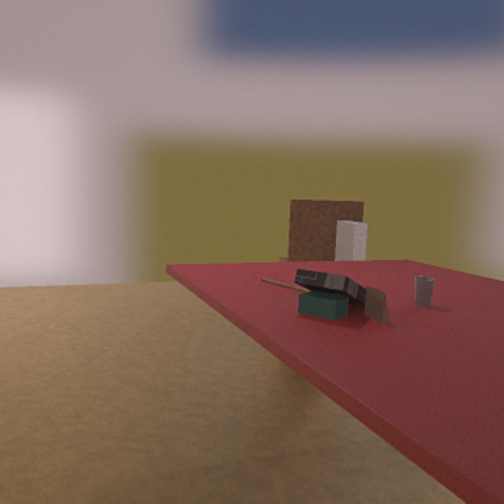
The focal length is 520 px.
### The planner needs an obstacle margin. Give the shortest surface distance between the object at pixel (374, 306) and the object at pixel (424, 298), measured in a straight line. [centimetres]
17.5

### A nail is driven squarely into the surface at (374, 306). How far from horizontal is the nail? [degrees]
0

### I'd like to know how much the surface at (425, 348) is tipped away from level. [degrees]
0

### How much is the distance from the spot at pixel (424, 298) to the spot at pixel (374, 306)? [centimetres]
20.8

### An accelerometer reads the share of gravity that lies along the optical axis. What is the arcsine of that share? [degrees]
7

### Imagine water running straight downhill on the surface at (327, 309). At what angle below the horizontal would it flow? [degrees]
90

